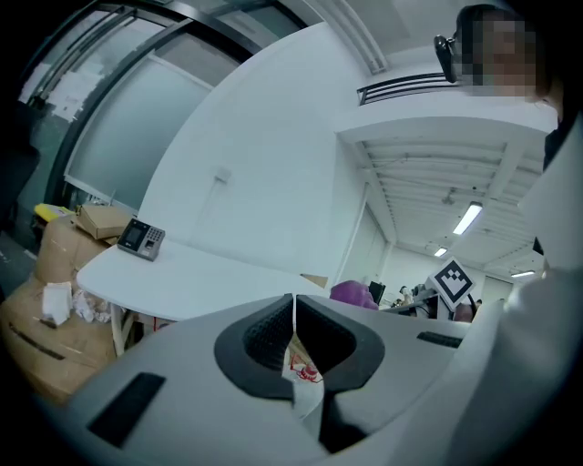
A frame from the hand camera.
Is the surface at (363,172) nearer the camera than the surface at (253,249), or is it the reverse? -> the surface at (253,249)
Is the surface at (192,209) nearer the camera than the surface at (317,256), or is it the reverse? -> the surface at (192,209)
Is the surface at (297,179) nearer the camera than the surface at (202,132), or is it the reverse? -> the surface at (202,132)
